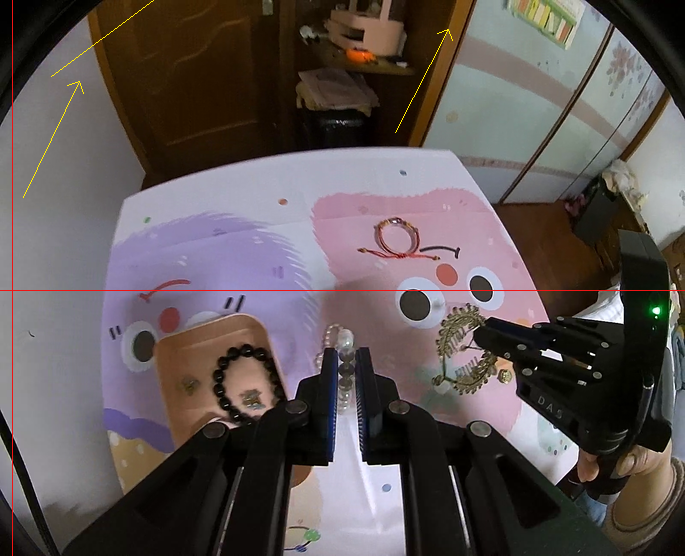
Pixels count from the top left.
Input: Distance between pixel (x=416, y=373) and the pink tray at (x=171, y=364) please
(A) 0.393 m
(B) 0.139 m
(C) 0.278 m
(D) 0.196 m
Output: (C) 0.278 m
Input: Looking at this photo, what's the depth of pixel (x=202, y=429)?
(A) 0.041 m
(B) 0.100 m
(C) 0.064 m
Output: (C) 0.064 m
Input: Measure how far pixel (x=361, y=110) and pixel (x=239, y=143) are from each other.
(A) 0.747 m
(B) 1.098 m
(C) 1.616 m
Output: (A) 0.747 m
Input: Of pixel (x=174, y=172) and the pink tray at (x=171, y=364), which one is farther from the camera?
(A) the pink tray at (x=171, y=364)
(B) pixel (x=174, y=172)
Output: (B) pixel (x=174, y=172)
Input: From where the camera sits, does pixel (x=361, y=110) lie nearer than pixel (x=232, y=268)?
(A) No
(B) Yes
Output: (A) No
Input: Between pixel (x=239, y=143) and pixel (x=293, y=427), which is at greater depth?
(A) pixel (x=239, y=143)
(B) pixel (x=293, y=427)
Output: (A) pixel (x=239, y=143)
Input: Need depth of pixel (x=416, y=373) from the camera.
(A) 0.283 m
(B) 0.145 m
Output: (A) 0.283 m
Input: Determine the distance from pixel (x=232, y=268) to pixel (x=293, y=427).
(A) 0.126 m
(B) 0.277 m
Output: (B) 0.277 m
